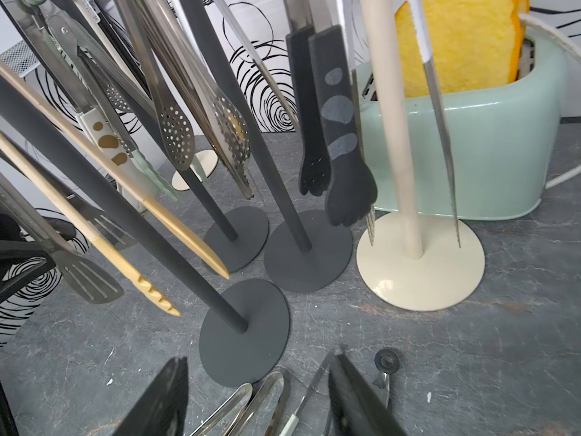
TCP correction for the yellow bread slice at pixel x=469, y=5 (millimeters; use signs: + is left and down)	(-184, -122)
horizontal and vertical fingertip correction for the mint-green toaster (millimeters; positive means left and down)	(-221, -35)
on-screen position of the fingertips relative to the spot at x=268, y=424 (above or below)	above
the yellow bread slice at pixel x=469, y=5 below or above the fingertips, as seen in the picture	above
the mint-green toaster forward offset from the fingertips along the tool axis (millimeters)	203
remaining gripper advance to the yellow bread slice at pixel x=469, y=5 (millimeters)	237
